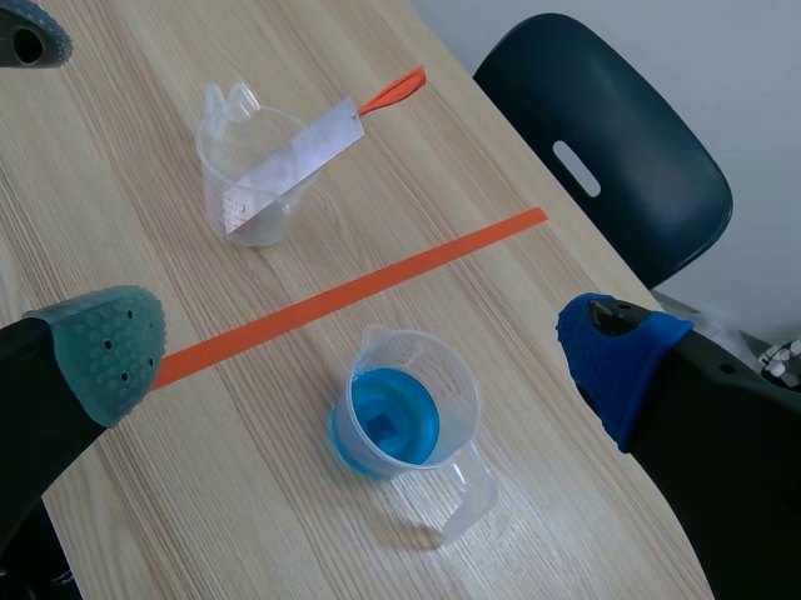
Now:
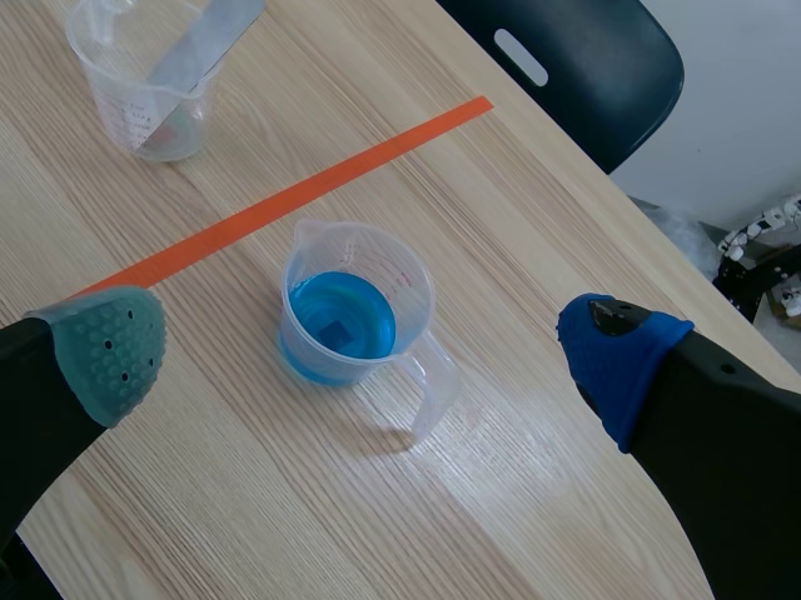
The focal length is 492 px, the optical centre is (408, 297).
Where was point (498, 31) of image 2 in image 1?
[557, 143]
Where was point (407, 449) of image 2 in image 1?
[435, 548]
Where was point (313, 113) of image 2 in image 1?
[384, 211]
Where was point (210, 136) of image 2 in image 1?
[292, 226]
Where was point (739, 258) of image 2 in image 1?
[780, 373]
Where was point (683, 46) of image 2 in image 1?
[734, 165]
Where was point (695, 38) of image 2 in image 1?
[745, 159]
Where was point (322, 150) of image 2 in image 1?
[388, 247]
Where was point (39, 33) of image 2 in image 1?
[165, 124]
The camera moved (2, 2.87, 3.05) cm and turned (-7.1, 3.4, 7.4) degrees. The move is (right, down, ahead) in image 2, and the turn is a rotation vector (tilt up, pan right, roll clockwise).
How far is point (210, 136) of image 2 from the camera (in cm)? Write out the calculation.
In image 1: (292, 226)
Lens distortion: small
Corrected for the turn = (292, 226) rotated by (7.1, -3.4, -7.4) degrees = (245, 179)
Disparity in y = 179 - 136 = 43 px
Pixels from centre = 179 - 297 = -118 px
Depth = (focal length · move down - pixels from centre · move ahead) / disparity = (492 · 2.87 - (-118) · 3.05) / 43 = (1412.04 - (-359.9)) / 43 = 1771.94 / 43 = 41.2 cm
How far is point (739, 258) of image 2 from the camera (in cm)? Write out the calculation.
In image 1: (780, 373)
Lens distortion: small
Corrected for the turn = (780, 373) rotated by (7.1, -3.4, -7.4) degrees = (737, 265)
Disparity in y = 265 - 258 = 7 px, too small to triangulate
Estimated depth ≈ 171.8 cm
